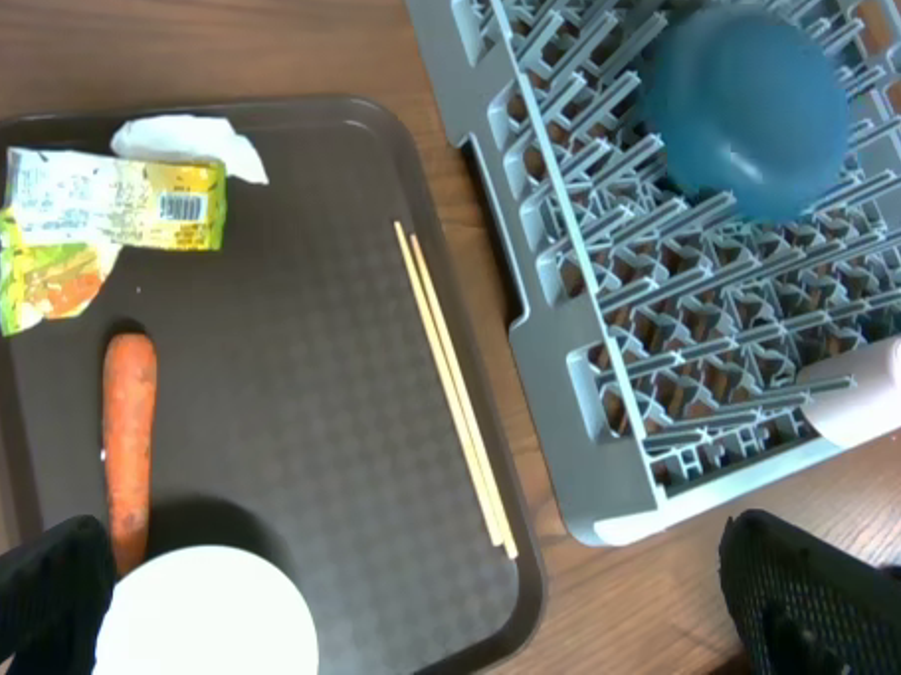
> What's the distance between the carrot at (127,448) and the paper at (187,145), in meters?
0.194 m
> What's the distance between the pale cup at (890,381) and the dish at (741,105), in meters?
0.241 m
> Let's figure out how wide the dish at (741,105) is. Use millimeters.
184 mm
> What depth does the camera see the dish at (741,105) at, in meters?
0.501 m
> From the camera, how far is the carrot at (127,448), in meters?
0.360 m
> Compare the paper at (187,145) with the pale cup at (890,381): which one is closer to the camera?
The paper
